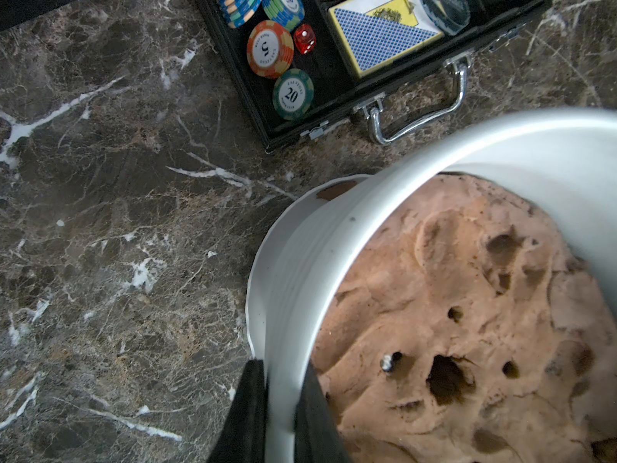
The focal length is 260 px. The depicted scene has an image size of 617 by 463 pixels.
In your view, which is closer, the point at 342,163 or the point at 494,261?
the point at 494,261

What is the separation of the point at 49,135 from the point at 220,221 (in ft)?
0.556

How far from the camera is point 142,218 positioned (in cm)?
22.1

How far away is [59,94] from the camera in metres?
0.208

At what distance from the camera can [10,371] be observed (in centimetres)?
20.0

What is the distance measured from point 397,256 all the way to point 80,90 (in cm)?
29.3

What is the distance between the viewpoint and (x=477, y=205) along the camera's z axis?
0.135 meters

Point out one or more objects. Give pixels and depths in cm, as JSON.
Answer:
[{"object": "lumpy brown mound", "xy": [456, 320], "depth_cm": 13.6}]

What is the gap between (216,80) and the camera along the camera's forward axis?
0.234 m

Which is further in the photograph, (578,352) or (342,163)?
(342,163)

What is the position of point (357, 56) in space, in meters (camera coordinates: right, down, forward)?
(0.042, -0.145, 0.232)

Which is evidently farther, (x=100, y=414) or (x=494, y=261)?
(x=100, y=414)

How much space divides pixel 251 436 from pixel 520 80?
38.1 cm

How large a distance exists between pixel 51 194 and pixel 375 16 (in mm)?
325

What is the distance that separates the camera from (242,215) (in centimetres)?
23.9

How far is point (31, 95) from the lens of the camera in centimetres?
20.3

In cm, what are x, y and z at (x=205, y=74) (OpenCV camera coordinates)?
(-9.8, -13.9, 23.2)

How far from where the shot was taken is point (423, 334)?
135 millimetres
